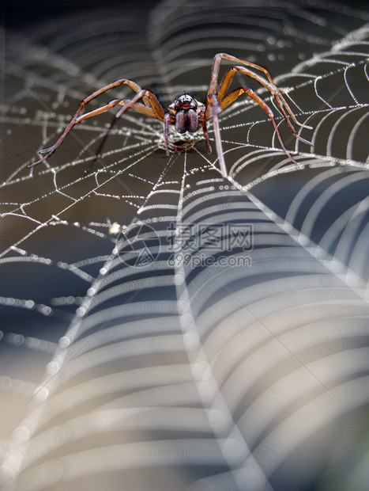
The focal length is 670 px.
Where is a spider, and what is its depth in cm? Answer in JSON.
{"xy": [186, 108], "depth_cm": 11.0}
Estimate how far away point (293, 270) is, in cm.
8.8
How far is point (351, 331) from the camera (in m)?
0.080
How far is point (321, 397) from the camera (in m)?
0.076
